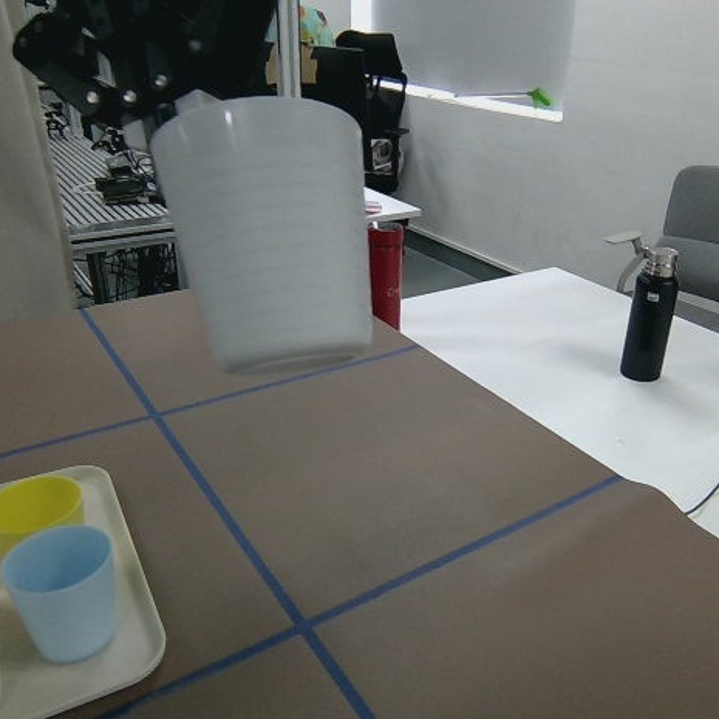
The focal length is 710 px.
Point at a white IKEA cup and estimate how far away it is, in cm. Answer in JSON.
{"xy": [258, 173], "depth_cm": 27.6}
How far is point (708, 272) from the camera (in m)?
2.419
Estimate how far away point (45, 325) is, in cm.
110.9
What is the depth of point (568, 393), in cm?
120.5
